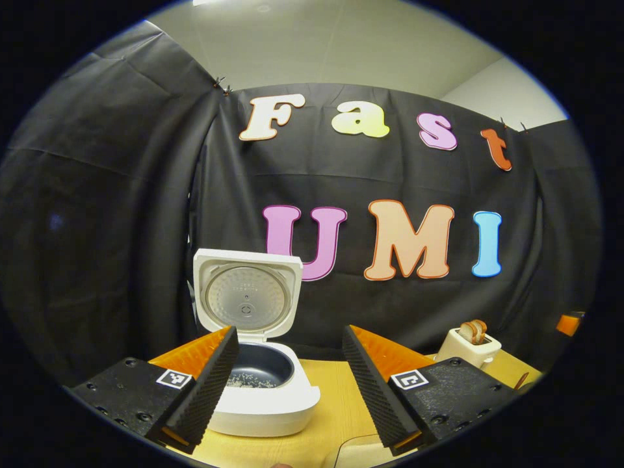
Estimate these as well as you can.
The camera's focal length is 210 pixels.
The actual distance between the spot at (236, 382) and the spot at (265, 98) is close to 123.8 centimetres.
Between the spot at (151, 128) and the spot at (192, 332), the object deeper in the scene is the spot at (192, 332).
The spot at (265, 98) sits 78.5 centimetres from the camera.
Of the spot at (318, 356) and the spot at (236, 382), the shallower in depth is the spot at (236, 382).
Between the spot at (365, 168) and the spot at (461, 306), the distance is 69.6 centimetres.
